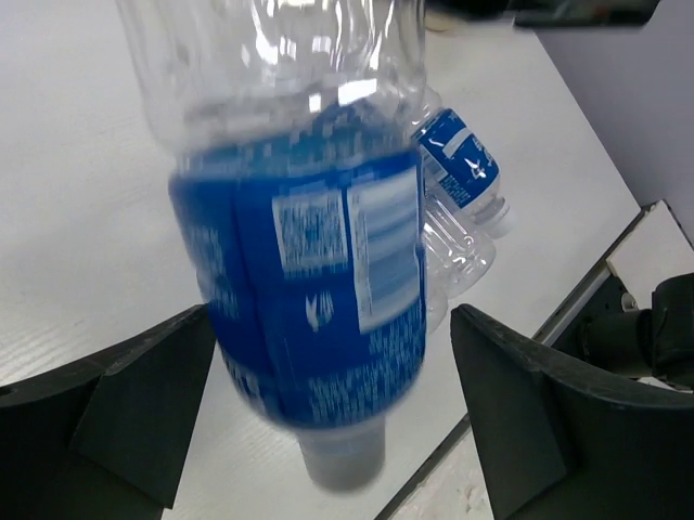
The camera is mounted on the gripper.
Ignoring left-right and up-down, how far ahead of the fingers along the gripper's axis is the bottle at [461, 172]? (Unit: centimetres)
18.2cm
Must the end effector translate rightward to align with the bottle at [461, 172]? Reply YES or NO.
YES
